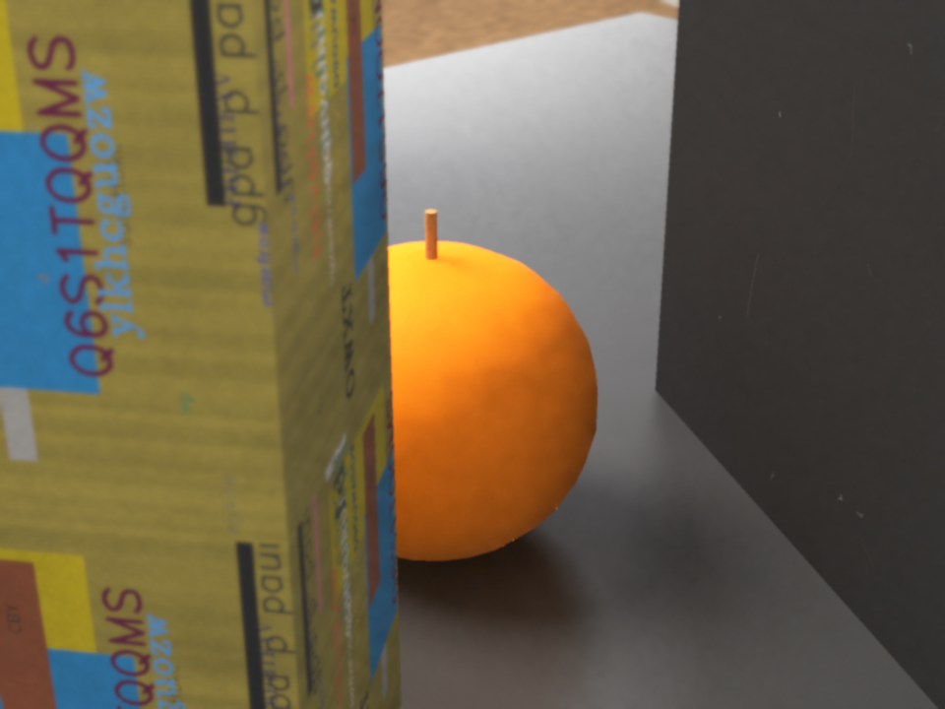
how far the spot at pixel (453, 44) from the spot at pixel (75, 511)
[centimeters]
Answer:
438.1 centimetres.
Work out how far the spot at pixel (273, 84) is from the camera's viewpoint. [centimeters]
Answer:
14.8 centimetres.
What's the distance to the spot at pixel (180, 373) from the camera position (centimeters)?
Answer:
15.9 centimetres.
Can you tell how far the spot at pixel (484, 487) is from the camera (centimeters)?
Answer:
27.8 centimetres.
is the spot at pixel (799, 542) nearer to camera compared to the spot at pixel (75, 511)
Answer:
No.
Guess how far the spot at pixel (453, 44) is from the lens. [centimeters]
Answer:
443.7 centimetres.
What depth does the camera see the spot at pixel (503, 420) at (centimeters)?
Answer:
27.6 centimetres.
Estimate the distance that separates the spot at pixel (484, 487) and the spot at pixel (799, 542). [centimeters]
Answer:
7.9 centimetres.
